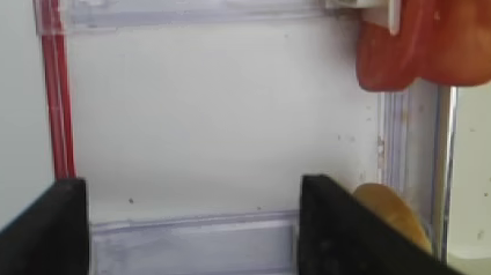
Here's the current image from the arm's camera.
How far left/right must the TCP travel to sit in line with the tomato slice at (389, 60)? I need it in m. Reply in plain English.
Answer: The lateral shift required before the jaws line up with the tomato slice at (389, 60) is 0.081 m right.
